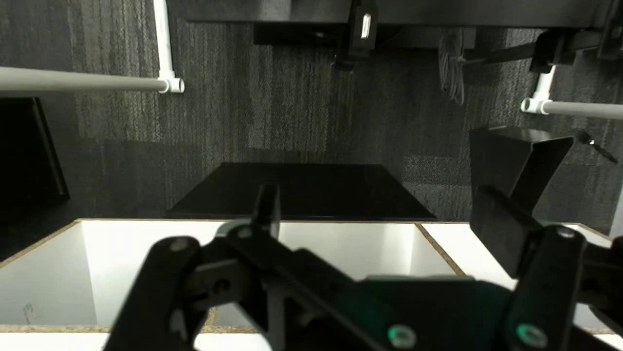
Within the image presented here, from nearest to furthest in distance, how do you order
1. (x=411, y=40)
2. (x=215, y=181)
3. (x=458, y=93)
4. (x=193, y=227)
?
(x=193, y=227), (x=458, y=93), (x=215, y=181), (x=411, y=40)

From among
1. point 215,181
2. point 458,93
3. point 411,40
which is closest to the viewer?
point 458,93

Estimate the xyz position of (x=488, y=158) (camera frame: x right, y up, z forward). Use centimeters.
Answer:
(50.2, 5.2, 101.7)

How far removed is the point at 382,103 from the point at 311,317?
104.9 centimetres

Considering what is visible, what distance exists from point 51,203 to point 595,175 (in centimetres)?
172.3

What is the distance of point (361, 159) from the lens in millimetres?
1113

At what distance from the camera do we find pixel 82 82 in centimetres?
65.5

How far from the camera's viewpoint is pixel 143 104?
1068mm

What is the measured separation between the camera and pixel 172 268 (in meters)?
0.095

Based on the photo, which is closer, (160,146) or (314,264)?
(314,264)

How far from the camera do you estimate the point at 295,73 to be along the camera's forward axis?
3.466ft

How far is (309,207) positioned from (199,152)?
0.551 metres

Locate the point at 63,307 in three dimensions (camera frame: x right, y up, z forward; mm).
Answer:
(-391, -204, 561)

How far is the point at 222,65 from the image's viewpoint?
3.439ft

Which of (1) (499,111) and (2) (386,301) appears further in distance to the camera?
(1) (499,111)

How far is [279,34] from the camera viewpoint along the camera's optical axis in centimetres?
96.3

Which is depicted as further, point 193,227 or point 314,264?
point 193,227

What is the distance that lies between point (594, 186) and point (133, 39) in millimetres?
1502

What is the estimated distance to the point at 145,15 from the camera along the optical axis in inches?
40.10

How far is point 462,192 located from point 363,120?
396 mm

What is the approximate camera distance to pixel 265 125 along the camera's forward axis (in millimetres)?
1085

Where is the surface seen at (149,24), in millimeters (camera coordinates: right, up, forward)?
(-468, 438, 1024)

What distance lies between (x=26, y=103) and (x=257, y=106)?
64.4cm
